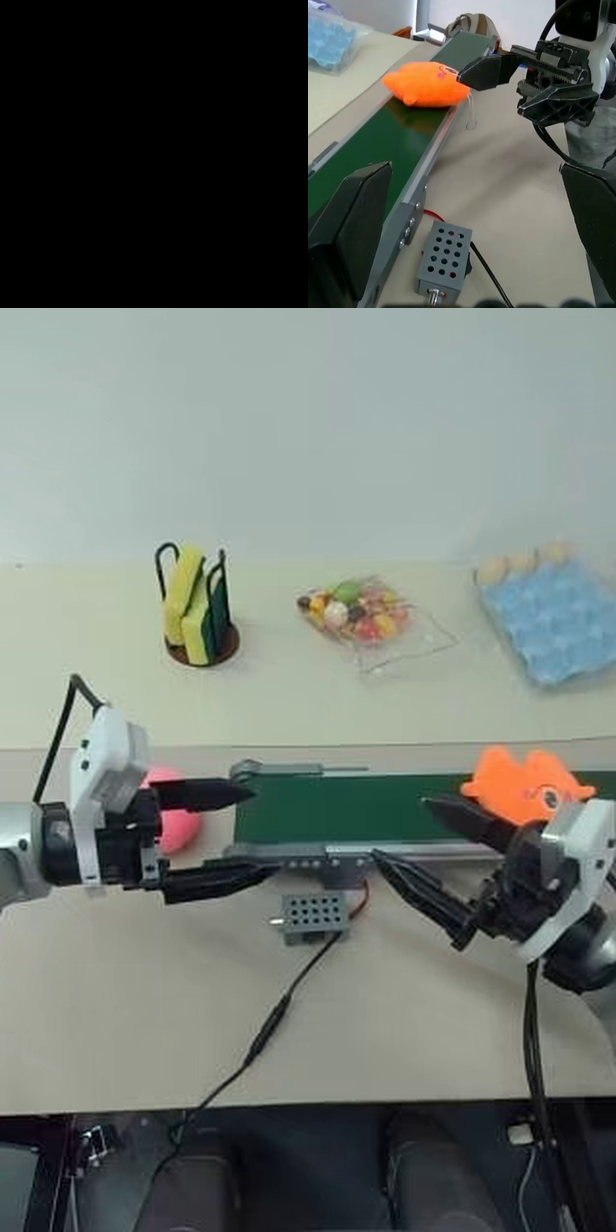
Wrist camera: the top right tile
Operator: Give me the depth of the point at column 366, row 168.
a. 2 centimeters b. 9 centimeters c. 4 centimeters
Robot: b
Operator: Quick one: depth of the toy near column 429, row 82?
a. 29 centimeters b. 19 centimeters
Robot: a
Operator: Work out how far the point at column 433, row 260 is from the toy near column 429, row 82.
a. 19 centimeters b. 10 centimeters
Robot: a
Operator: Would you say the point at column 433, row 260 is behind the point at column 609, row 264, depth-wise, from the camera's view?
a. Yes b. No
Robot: a
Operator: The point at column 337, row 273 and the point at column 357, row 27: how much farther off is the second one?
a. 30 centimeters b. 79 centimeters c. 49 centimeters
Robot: c
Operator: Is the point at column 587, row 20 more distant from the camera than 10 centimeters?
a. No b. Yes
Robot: b
